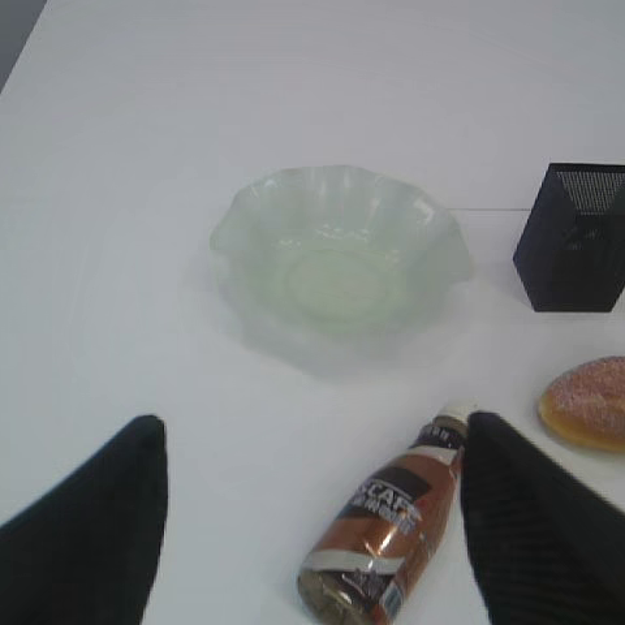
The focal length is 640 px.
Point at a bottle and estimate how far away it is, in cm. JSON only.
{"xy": [363, 567], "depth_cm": 34.4}
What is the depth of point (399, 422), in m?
0.475
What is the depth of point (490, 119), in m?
0.786
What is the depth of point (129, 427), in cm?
11.0
